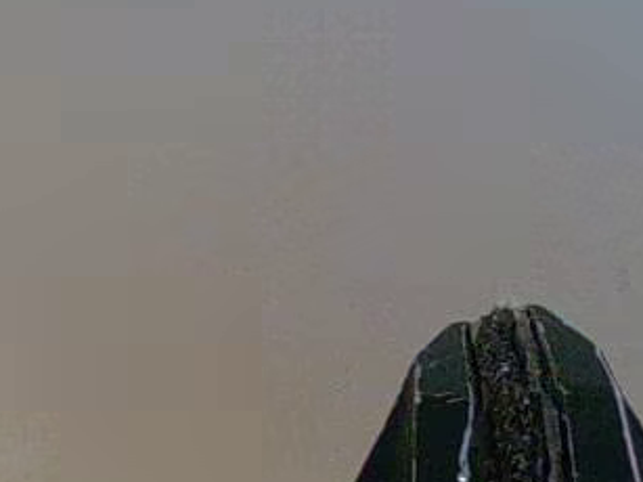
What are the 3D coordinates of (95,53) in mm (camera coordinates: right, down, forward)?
(-101, -84, 397)

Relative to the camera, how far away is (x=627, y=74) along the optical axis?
1.015 feet

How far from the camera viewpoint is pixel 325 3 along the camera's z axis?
0.336 meters

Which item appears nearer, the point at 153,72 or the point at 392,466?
the point at 392,466

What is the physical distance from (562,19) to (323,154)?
126mm

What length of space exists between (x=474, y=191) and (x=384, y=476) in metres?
0.301

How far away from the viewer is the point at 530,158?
13.74 inches

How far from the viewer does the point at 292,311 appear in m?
0.469

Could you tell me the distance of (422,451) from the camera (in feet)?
0.259

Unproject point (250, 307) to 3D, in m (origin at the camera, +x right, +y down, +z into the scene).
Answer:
(-0.038, 0.037, 0.479)

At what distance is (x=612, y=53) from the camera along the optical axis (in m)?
0.306

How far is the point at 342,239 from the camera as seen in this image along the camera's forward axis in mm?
419

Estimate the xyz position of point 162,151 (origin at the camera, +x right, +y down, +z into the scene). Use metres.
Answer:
(-0.076, -0.043, 0.423)

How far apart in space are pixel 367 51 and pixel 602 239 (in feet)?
0.427

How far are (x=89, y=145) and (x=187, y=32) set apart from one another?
0.328 ft

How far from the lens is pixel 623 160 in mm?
334

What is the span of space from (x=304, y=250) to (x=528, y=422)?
355 mm

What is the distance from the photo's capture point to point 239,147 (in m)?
0.403

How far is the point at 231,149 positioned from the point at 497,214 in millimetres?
128
